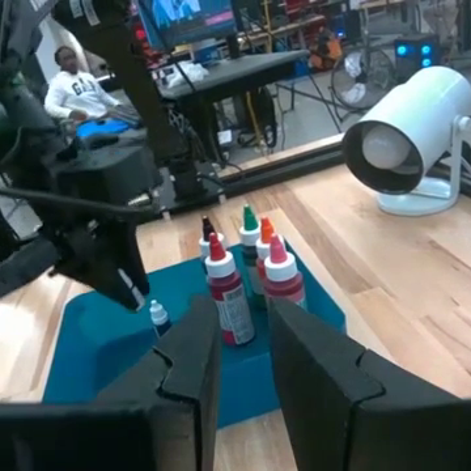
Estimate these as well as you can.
How far does the bottle at (225, 287) extend at its longest? -> 0.119 m
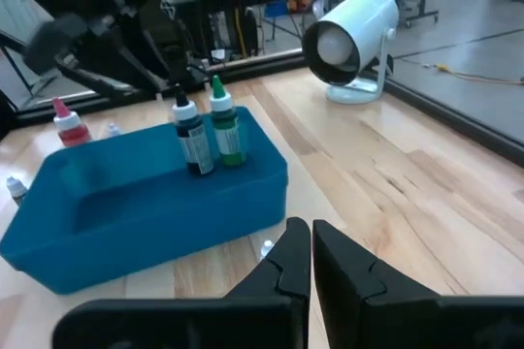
How far does the red bottle at (75, 135) extend at its longest? -> 0.062 m
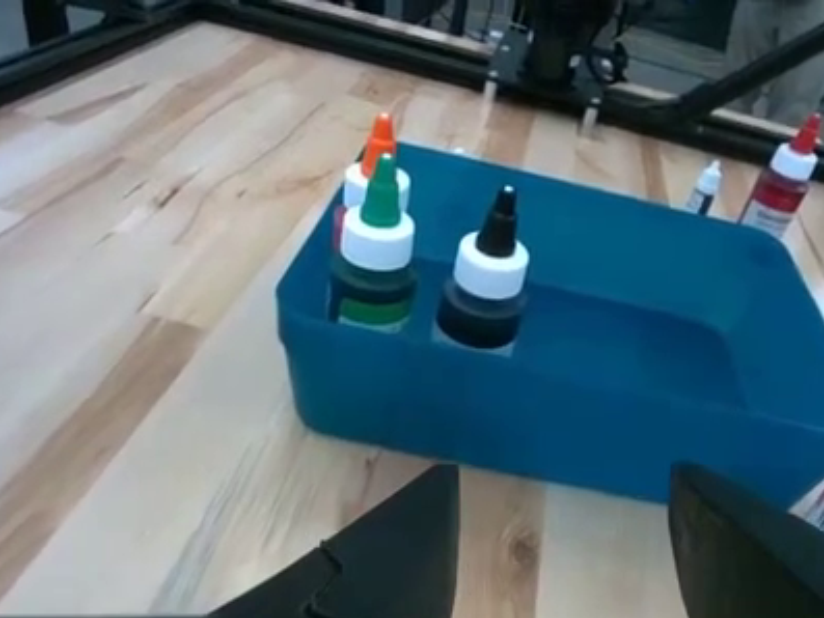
How far does the black-top bottle at (478, 318) extend at its longest? -> 0.059 m
